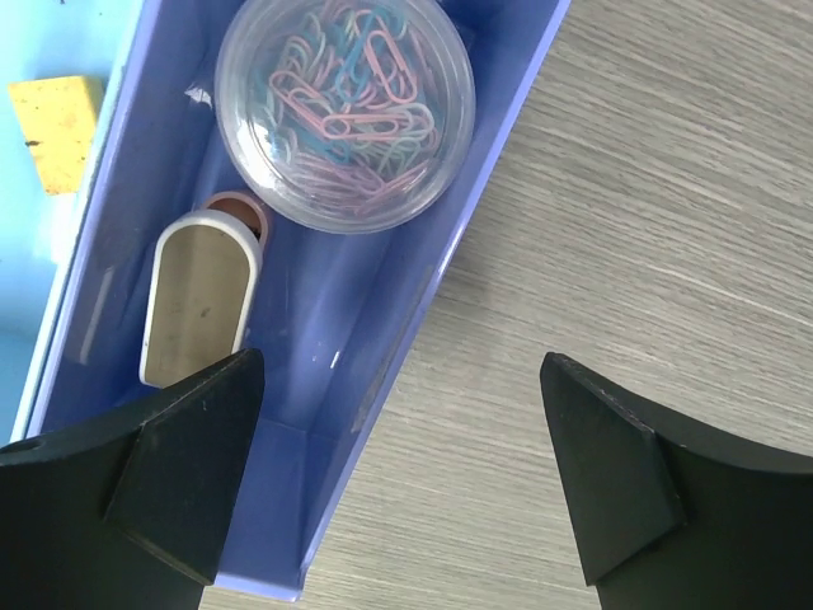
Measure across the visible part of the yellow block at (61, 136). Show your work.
Physical size ≈ 3.2 cm
Endpoints: (54, 78), (68, 193)
Size in pixels = √((68 - 54)² + (193 - 78)²) = 116 px
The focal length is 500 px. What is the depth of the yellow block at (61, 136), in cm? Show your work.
Depth = focal length × physical size / size in pixels = 500 × 3.2 / 116 = 13.8 cm
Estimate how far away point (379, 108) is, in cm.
11.9
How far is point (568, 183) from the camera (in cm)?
18.3
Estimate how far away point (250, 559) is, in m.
0.13
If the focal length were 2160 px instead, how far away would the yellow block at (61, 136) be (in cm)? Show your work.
Depth = focal length × physical size / size in pixels = 2160 × 3.2 / 116 = 59.6 cm
